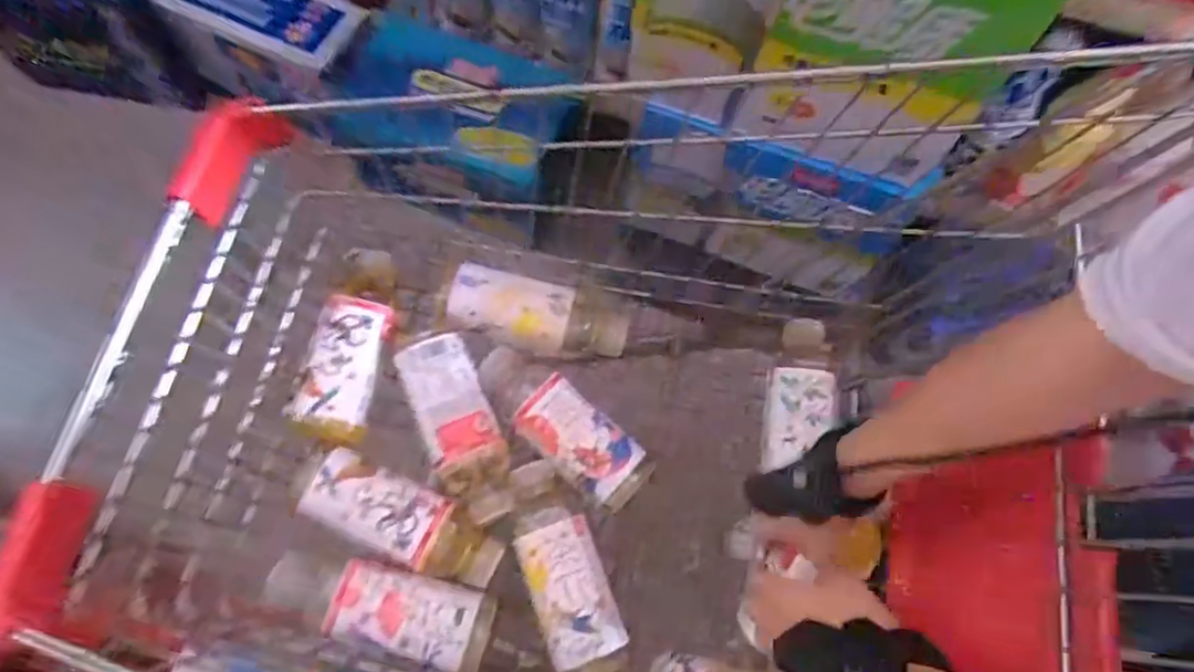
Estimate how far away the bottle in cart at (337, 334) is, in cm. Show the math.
Opposite edges: (377, 249), (321, 439)
Physical span ≈ 18.1 cm
Span in the image = √((377 − 321)² + (439 − 249)²) = 198 px
Focal length ≈ 690 px
Depth = focal length × physical span ÷ span in the image = 690 × 18.1 ÷ 198 = 63.1 cm
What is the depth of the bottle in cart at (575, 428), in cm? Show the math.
Opposite edges: (485, 356), (637, 490)
Physical span ≈ 18.5 cm
Span in the image = √((637 − 485)² + (490 − 356)²) = 203 px
Depth = focal length × physical span ÷ span in the image = 690 × 18.5 ÷ 203 = 62.9 cm
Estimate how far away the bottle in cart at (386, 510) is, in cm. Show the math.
Opposite edges: (309, 475), (497, 568)
Physical span ≈ 17.9 cm
Span in the image = √((497 − 309)² + (568 − 475)²) = 210 px
Depth = focal length × physical span ÷ span in the image = 690 × 17.9 ÷ 210 = 58.8 cm
